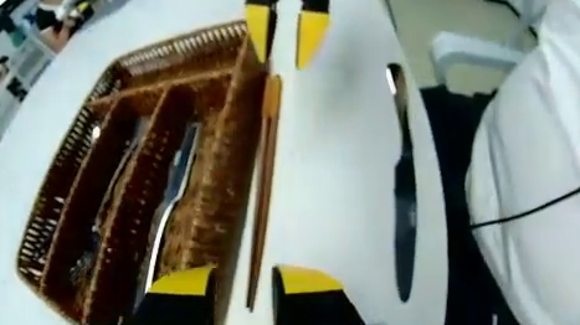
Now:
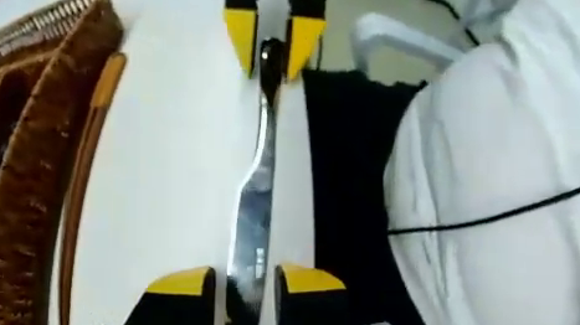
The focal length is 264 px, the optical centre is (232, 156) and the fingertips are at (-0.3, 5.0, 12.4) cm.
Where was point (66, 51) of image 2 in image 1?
[241, 71]
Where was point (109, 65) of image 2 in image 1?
[270, 84]
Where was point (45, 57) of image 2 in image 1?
[222, 73]
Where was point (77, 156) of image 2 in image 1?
[258, 161]
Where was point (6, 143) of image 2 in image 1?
[182, 148]
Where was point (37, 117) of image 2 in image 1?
[229, 124]
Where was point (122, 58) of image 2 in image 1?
[279, 79]
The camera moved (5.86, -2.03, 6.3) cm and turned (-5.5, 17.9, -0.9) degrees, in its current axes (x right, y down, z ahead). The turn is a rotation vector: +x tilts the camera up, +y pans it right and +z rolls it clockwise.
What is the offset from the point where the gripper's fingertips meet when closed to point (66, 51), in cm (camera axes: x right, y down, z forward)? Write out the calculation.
Match in image 1: (241, 71)
Lens distortion: too large to triangulate
Estimated depth: about 15.2 cm
Right of the camera: about -12.0 cm
Down from the camera: about -7.7 cm
Offset = (right, down, depth) - fingertips = (-12.0, -7.7, 15.2) - (-0.3, 5.0, 12.4) = (-11.7, -12.7, 2.8) cm
Would closing now pinch that exact spot? no
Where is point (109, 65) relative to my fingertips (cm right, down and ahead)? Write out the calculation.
Match in image 1: (270, 84)
Lens distortion: too large to triangulate
Estimated depth: about 19.2 cm
Right of the camera: about -10.2 cm
Down from the camera: about -7.6 cm
Offset = (right, down, depth) - fingertips = (-10.2, -7.6, 19.2) - (-0.3, 5.0, 12.4) = (-9.9, -12.6, 6.8) cm
Would closing now pinch that exact spot? no
